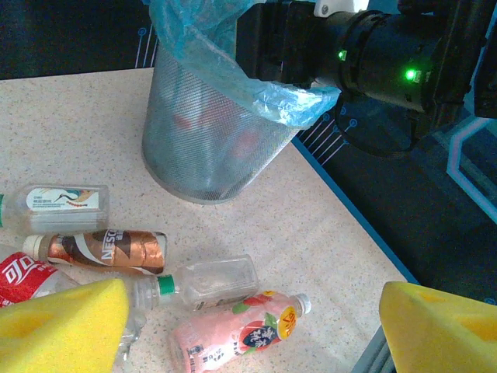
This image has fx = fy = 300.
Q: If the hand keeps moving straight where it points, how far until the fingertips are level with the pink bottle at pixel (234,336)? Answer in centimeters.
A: ~17.9 cm
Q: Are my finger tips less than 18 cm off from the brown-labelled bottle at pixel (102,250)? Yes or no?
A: no
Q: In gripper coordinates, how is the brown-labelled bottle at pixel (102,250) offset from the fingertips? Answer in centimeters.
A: left by 18.3 cm, down by 16.2 cm, forward by 21.8 cm
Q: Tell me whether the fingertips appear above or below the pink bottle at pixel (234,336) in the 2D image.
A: above
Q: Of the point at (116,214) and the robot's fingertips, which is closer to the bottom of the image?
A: the robot's fingertips
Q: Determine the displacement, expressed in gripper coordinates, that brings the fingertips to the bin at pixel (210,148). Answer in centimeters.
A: left by 5.8 cm, down by 6.8 cm, forward by 31.8 cm
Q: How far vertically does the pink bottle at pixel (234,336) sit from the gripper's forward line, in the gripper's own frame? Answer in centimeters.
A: down by 26.2 cm
